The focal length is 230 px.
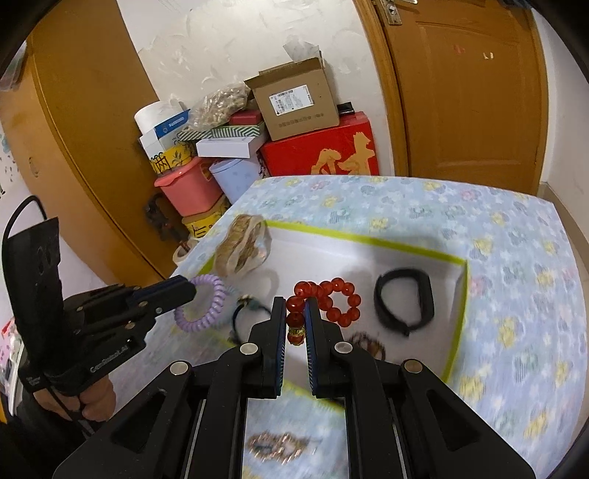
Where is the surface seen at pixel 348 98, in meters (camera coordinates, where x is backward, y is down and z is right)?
(-0.716, -0.573, 0.212)

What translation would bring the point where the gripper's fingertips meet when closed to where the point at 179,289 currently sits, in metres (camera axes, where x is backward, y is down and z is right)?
(-0.039, -0.002, -0.094)

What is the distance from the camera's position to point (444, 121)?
0.638 metres

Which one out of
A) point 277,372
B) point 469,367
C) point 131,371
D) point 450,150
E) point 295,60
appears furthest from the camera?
point 450,150

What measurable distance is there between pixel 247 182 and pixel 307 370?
71.1 centimetres

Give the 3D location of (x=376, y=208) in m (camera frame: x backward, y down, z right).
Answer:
(-0.294, -0.053, 0.114)

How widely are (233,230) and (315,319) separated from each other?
21.0 cm

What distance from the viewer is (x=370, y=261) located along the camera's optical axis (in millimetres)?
230

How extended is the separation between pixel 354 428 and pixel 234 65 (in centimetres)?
102.5

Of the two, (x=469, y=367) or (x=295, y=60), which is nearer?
(x=469, y=367)

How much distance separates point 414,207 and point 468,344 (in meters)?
0.191

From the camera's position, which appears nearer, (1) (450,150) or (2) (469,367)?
(2) (469,367)

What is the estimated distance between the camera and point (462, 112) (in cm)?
58.3

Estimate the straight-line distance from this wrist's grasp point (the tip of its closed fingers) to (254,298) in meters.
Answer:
0.136

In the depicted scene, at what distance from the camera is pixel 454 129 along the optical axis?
647 mm

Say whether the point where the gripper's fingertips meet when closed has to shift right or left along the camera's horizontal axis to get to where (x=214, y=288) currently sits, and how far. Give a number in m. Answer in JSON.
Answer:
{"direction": "left", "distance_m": 0.064}

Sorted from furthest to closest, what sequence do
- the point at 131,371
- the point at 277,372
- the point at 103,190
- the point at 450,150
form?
1. the point at 450,150
2. the point at 103,190
3. the point at 131,371
4. the point at 277,372

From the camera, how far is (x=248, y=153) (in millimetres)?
679

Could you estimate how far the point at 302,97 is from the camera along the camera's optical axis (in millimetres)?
616

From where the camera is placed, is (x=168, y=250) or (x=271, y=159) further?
(x=168, y=250)

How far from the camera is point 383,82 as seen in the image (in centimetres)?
62.3

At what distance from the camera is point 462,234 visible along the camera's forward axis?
214mm

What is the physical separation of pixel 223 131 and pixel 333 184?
1.698 feet

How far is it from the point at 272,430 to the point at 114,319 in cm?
15.3

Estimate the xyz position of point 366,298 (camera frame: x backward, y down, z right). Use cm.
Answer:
(-20.8, 4.9, 7.1)

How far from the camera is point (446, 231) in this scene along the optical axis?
0.226 metres

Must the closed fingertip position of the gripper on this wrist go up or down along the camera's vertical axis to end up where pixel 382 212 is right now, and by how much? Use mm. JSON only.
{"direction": "up", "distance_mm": 83}
